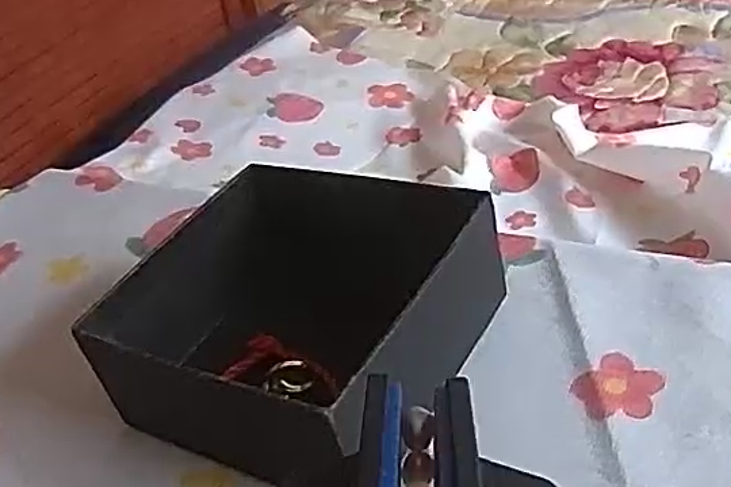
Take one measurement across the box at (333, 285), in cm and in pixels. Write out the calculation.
Physical size ≈ 15.3 cm
Edge pixels: (165, 439), (442, 187)
Apparent size = sqrt((442 - 165)^2 + (439 - 187)^2) = 374 px
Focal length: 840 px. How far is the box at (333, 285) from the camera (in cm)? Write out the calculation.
Distance from the camera = focal length * physical size / apparent size = 840 * 15.3 / 374 = 34.4 cm
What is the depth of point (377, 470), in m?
0.094
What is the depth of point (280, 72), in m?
1.217
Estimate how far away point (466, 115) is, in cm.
104.3
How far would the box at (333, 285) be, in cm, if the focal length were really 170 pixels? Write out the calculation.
Distance from the camera = focal length * physical size / apparent size = 170 * 15.3 / 374 = 7.0 cm
